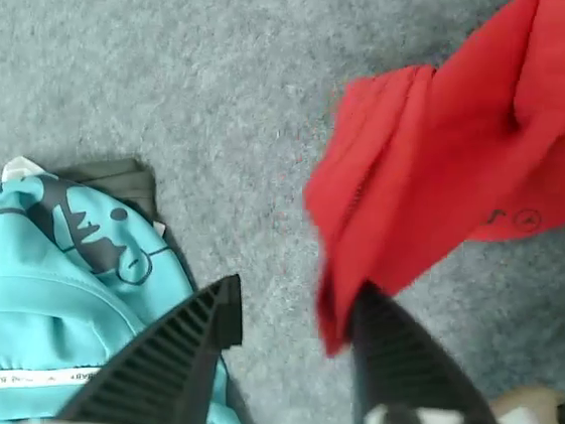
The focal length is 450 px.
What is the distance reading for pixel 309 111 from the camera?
0.904 feet

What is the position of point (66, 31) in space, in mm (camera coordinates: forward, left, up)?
(340, 163, 136)

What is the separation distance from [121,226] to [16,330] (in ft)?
0.27

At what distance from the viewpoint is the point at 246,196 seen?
289 millimetres

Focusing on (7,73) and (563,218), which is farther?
(7,73)

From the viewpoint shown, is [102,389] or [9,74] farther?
[9,74]

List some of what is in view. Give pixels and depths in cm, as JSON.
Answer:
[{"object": "teal shirt", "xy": [38, 301], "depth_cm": 25.4}, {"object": "dark garment", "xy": [120, 181], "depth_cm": 30.1}]

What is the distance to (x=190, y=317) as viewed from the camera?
109 millimetres

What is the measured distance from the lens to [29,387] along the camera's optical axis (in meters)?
0.26

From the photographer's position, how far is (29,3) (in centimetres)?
35.3

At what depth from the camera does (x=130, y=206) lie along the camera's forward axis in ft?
0.98

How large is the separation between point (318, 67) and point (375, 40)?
3.5cm

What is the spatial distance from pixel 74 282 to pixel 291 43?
19.4cm

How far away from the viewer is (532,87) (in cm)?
22.1

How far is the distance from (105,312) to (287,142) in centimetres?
14.9

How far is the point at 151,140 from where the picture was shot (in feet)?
1.02

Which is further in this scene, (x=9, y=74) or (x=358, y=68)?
(x=9, y=74)

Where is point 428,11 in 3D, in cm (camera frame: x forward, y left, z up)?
(25.4, -8.0, 11.0)
